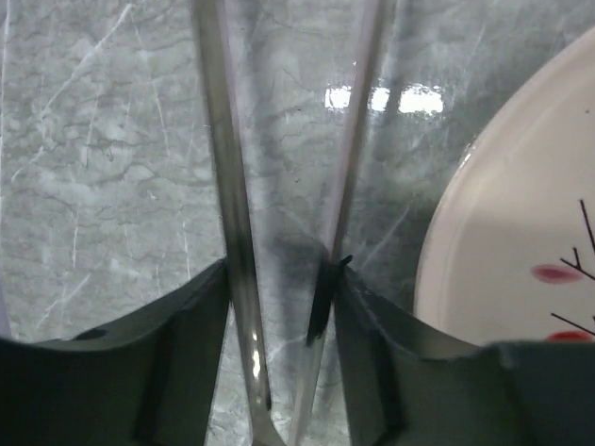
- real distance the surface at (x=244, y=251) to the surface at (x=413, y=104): 3.7in.
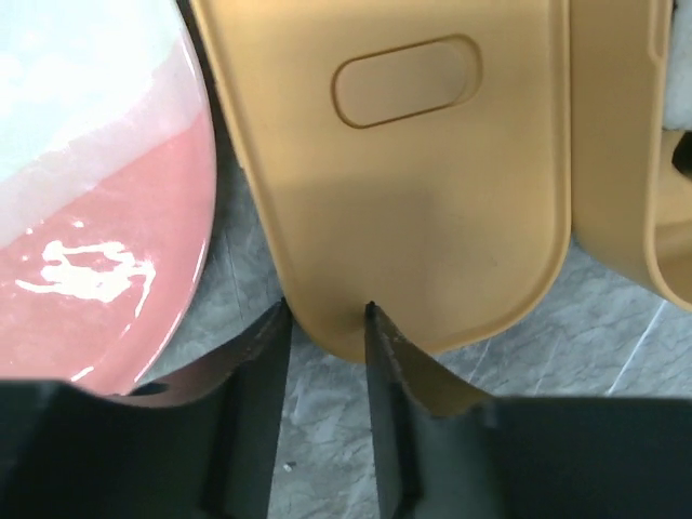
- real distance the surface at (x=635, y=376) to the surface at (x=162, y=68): 9.1in.
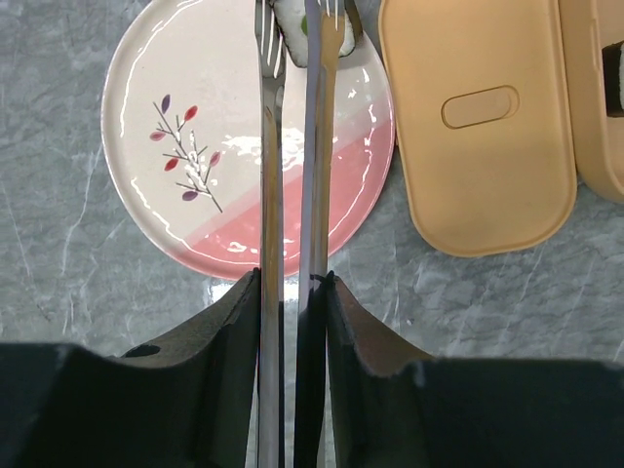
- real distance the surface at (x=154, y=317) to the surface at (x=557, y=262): 12.1in.
